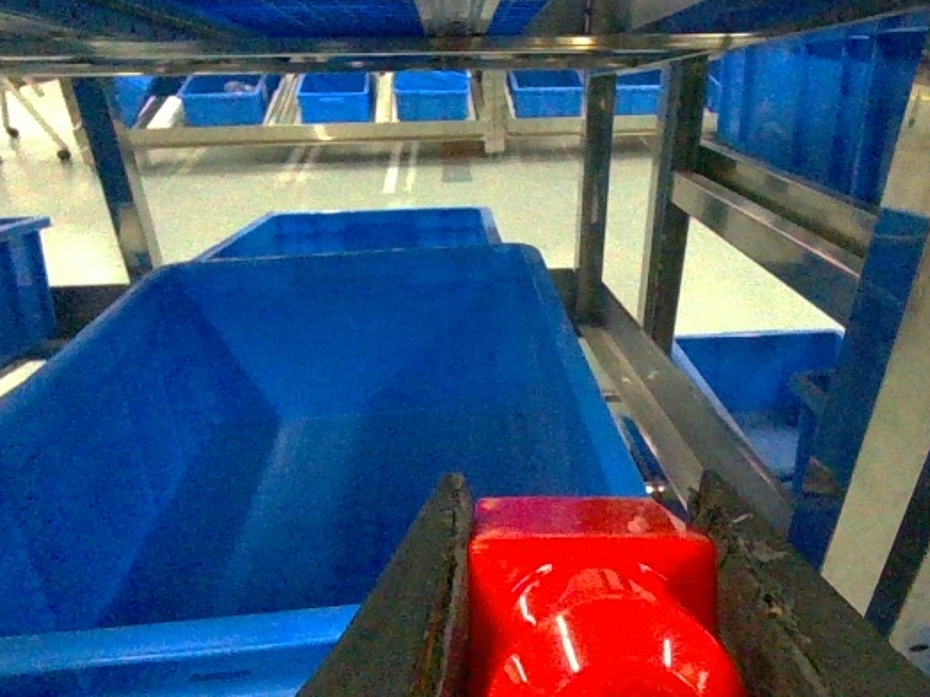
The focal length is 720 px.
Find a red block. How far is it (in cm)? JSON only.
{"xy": [595, 634], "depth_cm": 6.9}
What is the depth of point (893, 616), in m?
0.467
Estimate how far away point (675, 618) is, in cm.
7.2
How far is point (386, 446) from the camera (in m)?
0.639
